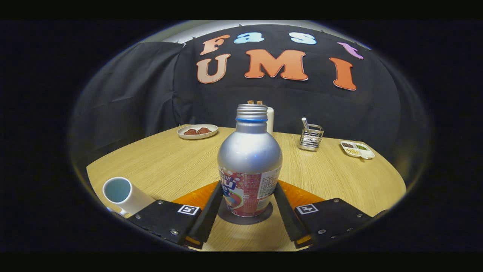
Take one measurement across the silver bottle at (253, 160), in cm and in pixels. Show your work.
Real size ≈ 6.2 cm
Edge pixels: (217, 160), (282, 160)
Size in pixels = 282 - 217 = 65 px
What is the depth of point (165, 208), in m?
0.061
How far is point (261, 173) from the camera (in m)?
0.103
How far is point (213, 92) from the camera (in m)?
0.779
